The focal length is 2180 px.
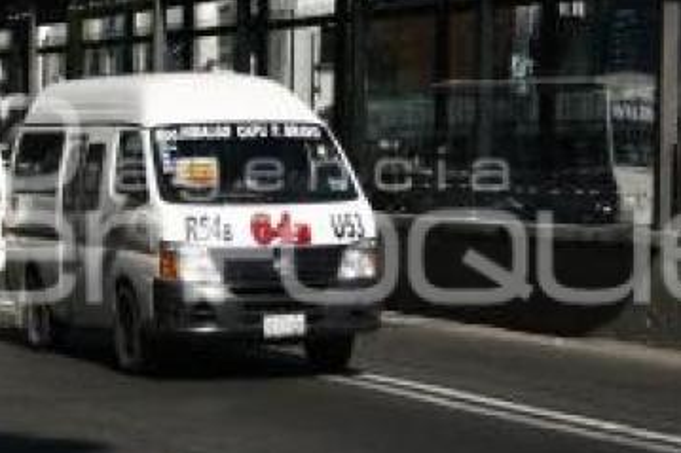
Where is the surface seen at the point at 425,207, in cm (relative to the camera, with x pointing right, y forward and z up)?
(87, 2249, 19)

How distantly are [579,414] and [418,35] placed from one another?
11318 mm

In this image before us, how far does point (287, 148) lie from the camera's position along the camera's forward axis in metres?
16.2

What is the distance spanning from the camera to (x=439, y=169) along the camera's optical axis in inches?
878

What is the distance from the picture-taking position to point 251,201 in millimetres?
15639

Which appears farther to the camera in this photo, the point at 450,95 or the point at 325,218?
the point at 450,95

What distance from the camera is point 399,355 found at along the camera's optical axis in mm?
18099

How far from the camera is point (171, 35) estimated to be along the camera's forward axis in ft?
100

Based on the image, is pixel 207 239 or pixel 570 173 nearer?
pixel 207 239

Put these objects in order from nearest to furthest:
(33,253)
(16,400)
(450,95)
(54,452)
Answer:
(54,452) < (16,400) < (33,253) < (450,95)

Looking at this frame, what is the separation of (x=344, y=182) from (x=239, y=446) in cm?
431

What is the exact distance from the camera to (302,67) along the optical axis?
2704 centimetres

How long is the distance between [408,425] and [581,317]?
6.93 meters

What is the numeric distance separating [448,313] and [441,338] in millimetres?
2093

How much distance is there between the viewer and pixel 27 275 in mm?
18338

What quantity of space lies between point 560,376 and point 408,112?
7480 millimetres

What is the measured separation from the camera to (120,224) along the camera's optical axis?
1623 centimetres

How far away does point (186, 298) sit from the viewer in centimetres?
1518

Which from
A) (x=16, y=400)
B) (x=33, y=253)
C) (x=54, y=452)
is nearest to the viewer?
(x=54, y=452)

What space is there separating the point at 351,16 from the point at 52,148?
8066 millimetres

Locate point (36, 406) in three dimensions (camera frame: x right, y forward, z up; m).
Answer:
(-1.95, 13.97, -1.16)

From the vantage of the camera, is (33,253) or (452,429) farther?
(33,253)

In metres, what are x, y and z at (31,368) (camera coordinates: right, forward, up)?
(-2.35, 16.52, -1.09)
